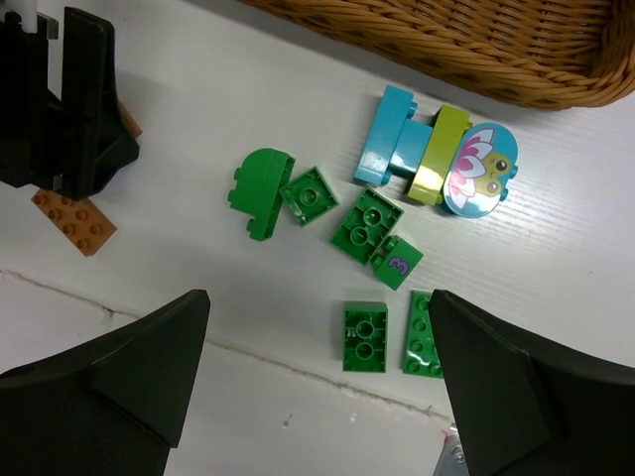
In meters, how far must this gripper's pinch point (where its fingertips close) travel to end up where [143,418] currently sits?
0.07

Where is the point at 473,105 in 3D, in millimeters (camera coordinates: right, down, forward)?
(107, -98, 278)

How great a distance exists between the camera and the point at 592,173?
0.28 meters

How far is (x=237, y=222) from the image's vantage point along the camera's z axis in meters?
0.30

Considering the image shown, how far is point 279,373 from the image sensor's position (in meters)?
0.30

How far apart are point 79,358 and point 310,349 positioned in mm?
233

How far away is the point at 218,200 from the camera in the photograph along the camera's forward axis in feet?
0.98

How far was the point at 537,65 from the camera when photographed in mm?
218

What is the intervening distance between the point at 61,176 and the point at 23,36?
2.94 inches

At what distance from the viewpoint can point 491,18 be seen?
266 mm

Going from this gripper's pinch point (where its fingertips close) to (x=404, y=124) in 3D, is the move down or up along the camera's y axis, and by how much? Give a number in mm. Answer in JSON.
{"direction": "up", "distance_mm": 99}

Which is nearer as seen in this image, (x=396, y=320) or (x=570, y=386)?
(x=570, y=386)

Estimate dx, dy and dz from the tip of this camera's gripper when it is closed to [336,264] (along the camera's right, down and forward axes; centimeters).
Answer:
(1.2, -0.5, 14.9)

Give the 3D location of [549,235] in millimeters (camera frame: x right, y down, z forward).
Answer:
(164, -5, 283)

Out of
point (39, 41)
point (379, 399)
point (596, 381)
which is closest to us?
point (596, 381)

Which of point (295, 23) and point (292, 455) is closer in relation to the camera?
point (295, 23)

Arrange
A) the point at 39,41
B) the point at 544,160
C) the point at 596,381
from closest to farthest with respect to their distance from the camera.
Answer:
the point at 596,381 → the point at 39,41 → the point at 544,160

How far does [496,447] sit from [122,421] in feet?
0.29

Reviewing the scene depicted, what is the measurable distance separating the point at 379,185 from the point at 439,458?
0.21 metres

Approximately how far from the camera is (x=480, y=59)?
0.719 feet

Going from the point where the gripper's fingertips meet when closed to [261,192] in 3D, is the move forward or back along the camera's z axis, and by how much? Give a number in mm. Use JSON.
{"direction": "forward", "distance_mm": 117}

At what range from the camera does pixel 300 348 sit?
307mm

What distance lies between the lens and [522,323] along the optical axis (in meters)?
0.29

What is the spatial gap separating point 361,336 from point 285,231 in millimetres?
96

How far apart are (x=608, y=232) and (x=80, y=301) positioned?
1.339 ft

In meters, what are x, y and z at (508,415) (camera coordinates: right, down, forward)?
(0.042, 0.039, 0.088)

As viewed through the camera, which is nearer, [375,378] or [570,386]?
[570,386]
